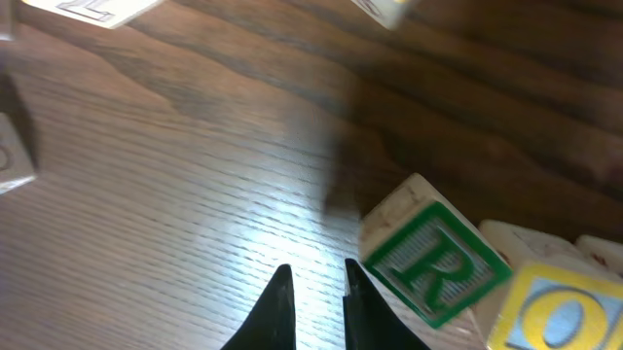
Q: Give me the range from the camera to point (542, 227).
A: 4.2 inches
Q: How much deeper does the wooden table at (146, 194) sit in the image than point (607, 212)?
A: 1.1 inches
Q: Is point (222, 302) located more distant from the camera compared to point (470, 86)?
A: yes
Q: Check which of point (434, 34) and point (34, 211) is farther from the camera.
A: point (34, 211)
